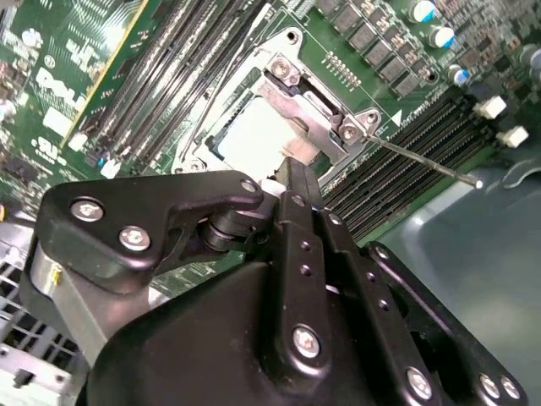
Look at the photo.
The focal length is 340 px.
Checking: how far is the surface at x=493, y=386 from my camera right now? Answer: It's 7.8cm away.
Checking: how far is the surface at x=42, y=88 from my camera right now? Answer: It's 17.1cm away.
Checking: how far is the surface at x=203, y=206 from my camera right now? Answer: It's 9.5cm away.
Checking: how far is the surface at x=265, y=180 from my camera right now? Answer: It's 13.5cm away.
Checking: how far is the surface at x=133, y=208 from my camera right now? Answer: It's 7.9cm away.
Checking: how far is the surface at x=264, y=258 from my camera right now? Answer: It's 9.7cm away.
